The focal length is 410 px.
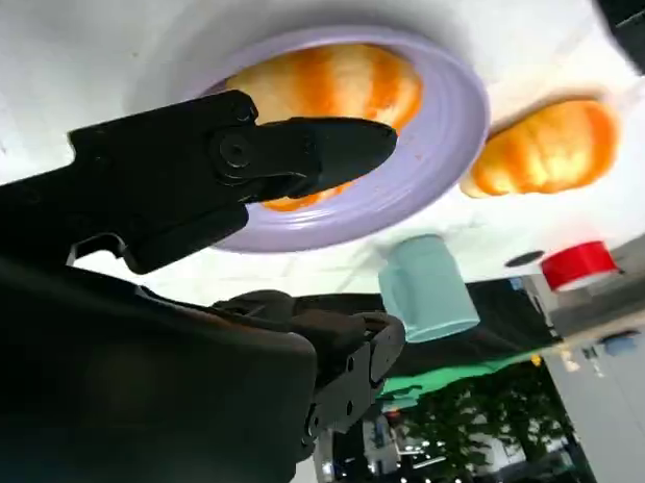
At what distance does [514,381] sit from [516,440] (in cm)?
57.3

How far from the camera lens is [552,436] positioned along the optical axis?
3780 millimetres

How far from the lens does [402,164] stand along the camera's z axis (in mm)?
285

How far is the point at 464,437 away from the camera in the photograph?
4.012 m

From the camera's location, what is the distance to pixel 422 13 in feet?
0.607

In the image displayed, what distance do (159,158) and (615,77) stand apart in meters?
0.296

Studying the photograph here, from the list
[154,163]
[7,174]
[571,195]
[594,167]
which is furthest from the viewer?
[571,195]

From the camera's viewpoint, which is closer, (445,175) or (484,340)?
(445,175)

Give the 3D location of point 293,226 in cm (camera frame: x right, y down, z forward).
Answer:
(-2.2, -1.1, 31.1)

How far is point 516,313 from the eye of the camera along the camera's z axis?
3.159 ft

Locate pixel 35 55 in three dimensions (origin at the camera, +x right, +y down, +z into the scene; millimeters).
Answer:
(-114, -74, 163)

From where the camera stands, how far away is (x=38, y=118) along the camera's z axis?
0.189m

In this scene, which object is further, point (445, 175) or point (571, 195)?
point (571, 195)

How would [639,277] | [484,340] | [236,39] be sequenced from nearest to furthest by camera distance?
1. [236,39]
2. [484,340]
3. [639,277]

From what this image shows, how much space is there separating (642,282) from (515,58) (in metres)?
2.162

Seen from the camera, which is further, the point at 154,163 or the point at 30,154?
the point at 30,154

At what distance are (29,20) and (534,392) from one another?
4.501 meters

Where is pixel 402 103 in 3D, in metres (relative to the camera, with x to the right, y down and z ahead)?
(0.037, -0.063, 0.187)

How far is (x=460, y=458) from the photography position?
13.076 feet

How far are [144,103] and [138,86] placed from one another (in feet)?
0.033

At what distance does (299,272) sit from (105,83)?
0.941 feet

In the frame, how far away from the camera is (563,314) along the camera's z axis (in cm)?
204.8

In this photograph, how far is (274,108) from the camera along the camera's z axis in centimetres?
16.8
